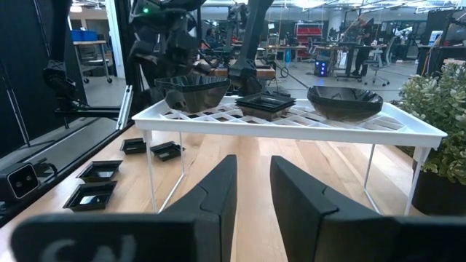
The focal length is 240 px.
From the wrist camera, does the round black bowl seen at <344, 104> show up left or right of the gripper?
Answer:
Right.
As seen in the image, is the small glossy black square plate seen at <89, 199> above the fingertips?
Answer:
Nope.
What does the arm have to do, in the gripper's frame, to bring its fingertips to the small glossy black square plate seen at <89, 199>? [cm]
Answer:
23.5 centimetres left; 17.1 centimetres down; 21.0 centimetres forward.
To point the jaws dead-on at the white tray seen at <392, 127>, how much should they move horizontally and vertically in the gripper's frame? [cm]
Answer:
18.1 centimetres right; 3.9 centimetres down.
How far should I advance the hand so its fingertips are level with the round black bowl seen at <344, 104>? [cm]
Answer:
Approximately 18.3 centimetres.
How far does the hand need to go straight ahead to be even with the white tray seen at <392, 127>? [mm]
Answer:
Approximately 172 millimetres.
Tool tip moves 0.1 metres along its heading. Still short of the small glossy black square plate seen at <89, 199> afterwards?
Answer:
Yep.
